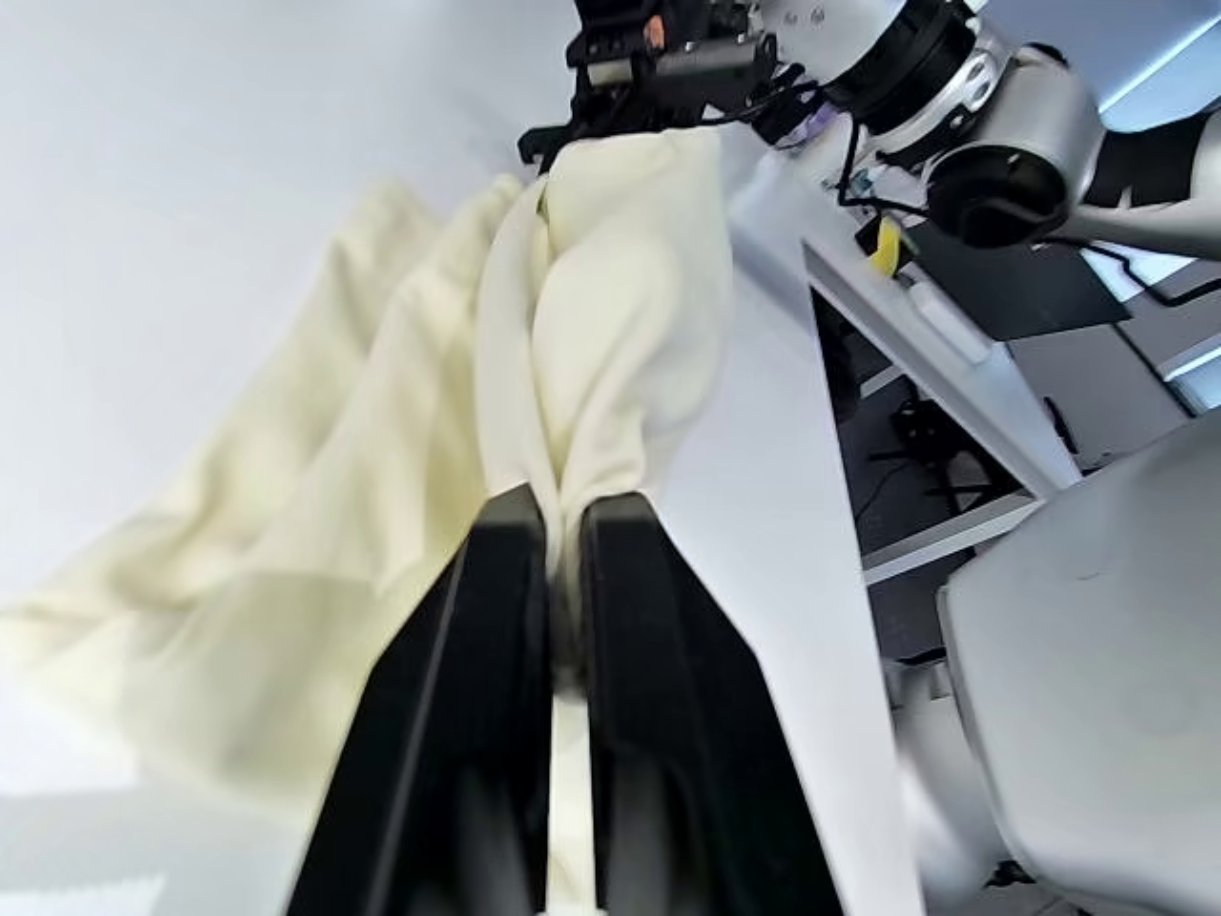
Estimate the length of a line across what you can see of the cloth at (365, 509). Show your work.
Physical size ≈ 18.1 cm
Edges: (147, 758), (700, 129)
Size in pixels = √((700 - 147)² + (758 - 129)²) = 838 px
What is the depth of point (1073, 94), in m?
0.28
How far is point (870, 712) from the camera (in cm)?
26.0
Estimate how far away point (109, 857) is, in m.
0.10
